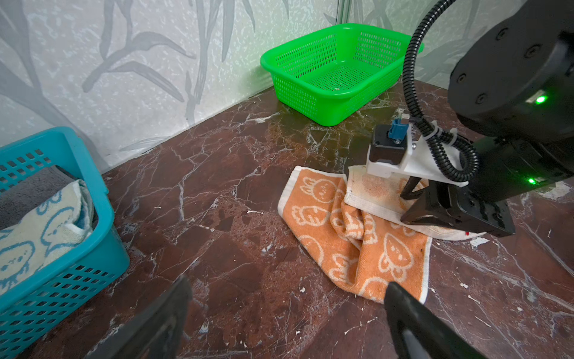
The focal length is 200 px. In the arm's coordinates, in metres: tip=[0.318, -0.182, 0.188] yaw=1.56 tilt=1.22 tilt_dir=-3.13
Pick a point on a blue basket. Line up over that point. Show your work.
Blue basket: at (52, 293)
Where the gripper would land: (293, 344)
Offset right in the picture ~ -0.245 m
Offset up in the picture ~ 0.035 m
Picture right, in the arm's axes = (cos(yaw), sin(yaw)) = (cos(1.56), sin(1.56)) = (0.011, 1.000)
Picture up, in the arm's axes = (-sin(yaw), cos(yaw)) = (-1.000, 0.011)
Move = offset right * picture right + offset up * picture up = -0.245 * (0.011, 1.000) + 0.035 * (-1.000, 0.011) = (-0.038, -0.245) m
Target = tip + move = (0.318, -0.182) + (-0.038, -0.245) = (0.280, -0.427) m
Distance to move = sqrt((-0.038)**2 + (-0.245)**2) = 0.248 m
Lined up to begin with (within 0.02 m)? 0.248 >= 0.02, so no
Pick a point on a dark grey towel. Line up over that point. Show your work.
Dark grey towel: at (50, 178)
Where the gripper would land: (293, 344)
Offset right in the picture ~ -0.355 m
Offset up in the picture ~ 0.180 m
Picture right, in the arm's axes = (cos(yaw), sin(yaw)) = (cos(1.56), sin(1.56)) = (0.011, 1.000)
Picture up, in the arm's axes = (-sin(yaw), cos(yaw)) = (-1.000, 0.011)
Move = offset right * picture right + offset up * picture up = -0.355 * (0.011, 1.000) + 0.180 * (-1.000, 0.011) = (-0.184, -0.353) m
Target = tip + move = (0.318, -0.182) + (-0.184, -0.353) = (0.134, -0.535) m
Distance to move = sqrt((-0.184)**2 + (-0.353)**2) = 0.398 m
Lined up to begin with (within 0.02 m)? 0.398 >= 0.02, so no
